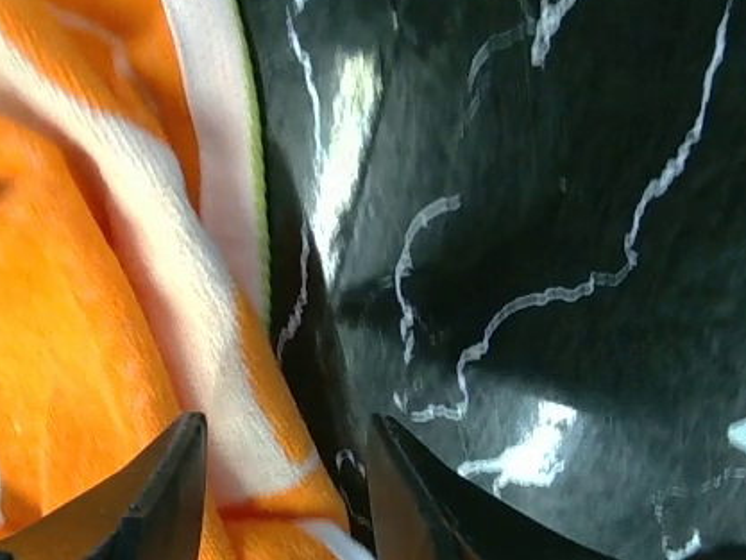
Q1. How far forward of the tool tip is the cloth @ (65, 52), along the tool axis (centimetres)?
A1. 5.7 centimetres from the fingertips.

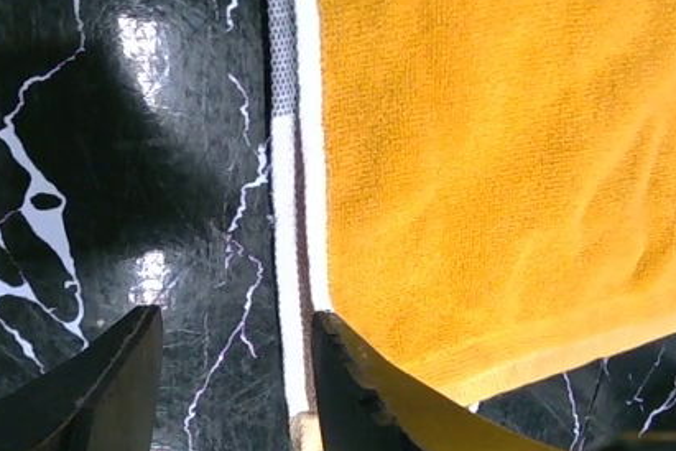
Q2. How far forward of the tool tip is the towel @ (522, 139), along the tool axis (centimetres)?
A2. 7.2 centimetres from the fingertips.

